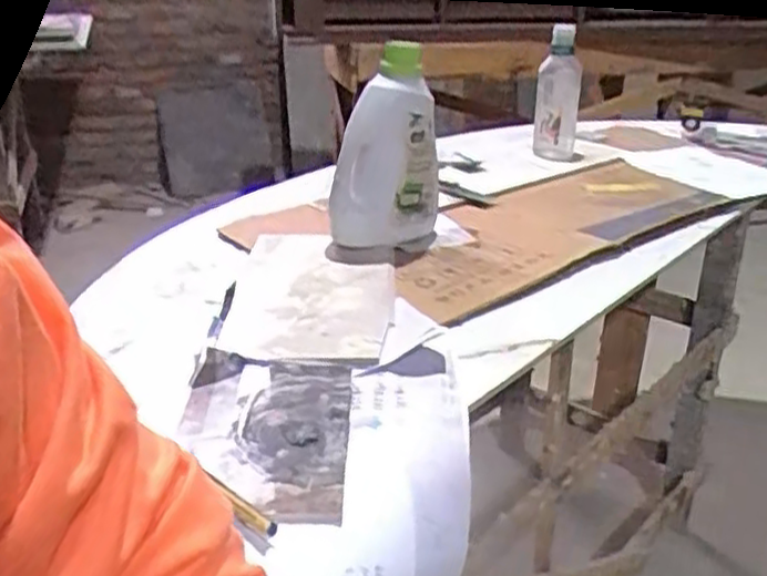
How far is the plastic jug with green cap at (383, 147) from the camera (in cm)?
106.4
